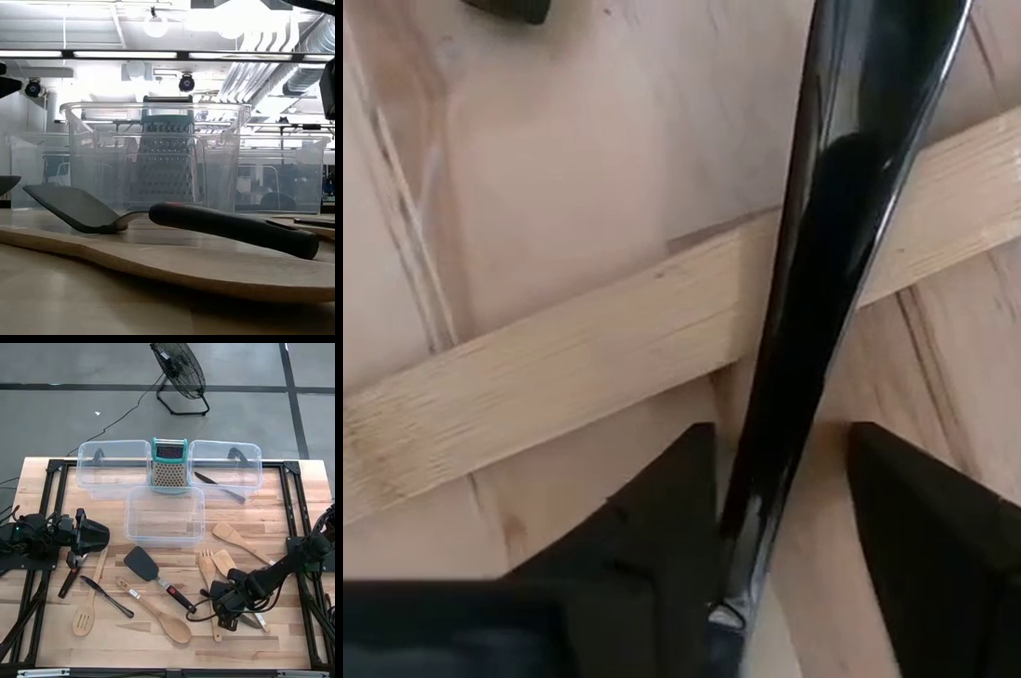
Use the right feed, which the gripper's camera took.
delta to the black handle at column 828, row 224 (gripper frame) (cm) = right by 0, then up by 4, then back by 1
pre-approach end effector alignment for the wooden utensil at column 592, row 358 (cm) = left by 4, then up by 2
